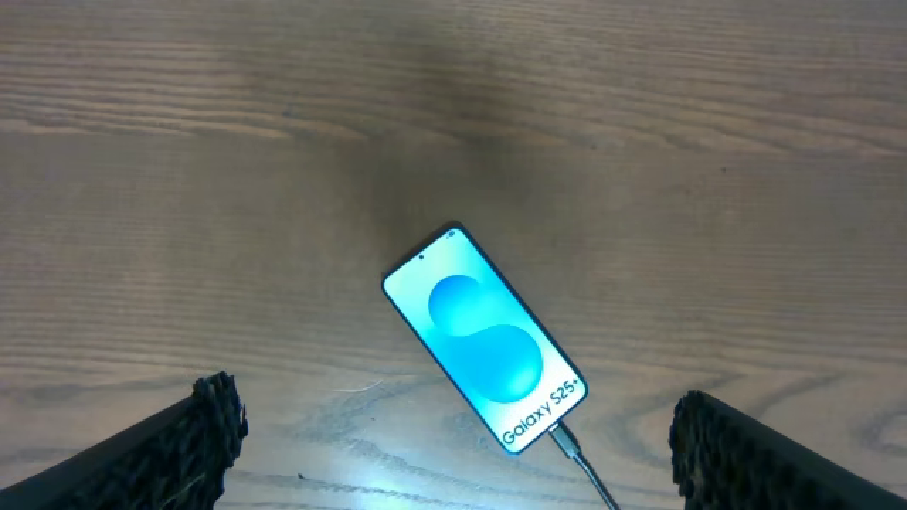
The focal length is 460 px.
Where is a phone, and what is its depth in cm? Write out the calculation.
Position in the image: (515, 376)
Opposite edges: (416, 248), (552, 424)
Size in pixels = √((552 - 416)² + (424 - 248)²) = 222 px
Actual size ≈ 15.9 cm
Distance from the camera = focal length × actual size / size in pixels = 460 × 15.9 / 222 = 32.9 cm
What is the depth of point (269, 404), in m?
0.326
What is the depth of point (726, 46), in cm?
39.4
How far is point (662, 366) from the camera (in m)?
0.343
